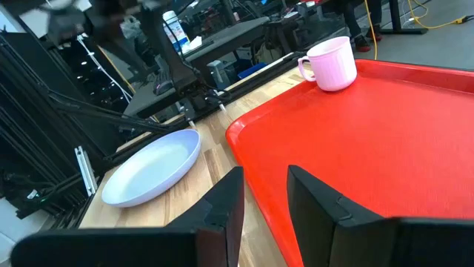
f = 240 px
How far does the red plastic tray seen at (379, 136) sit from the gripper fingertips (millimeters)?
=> Around 305 millimeters, I'd say.
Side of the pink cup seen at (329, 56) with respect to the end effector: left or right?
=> Should be right.
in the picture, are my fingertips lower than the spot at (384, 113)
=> Yes.
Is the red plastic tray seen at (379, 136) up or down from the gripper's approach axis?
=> Move down.
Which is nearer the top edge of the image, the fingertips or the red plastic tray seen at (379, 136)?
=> The red plastic tray seen at (379, 136) is closer to the top edge than the fingertips.
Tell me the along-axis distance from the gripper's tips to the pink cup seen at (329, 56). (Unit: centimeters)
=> Looks like 40.0 centimeters.
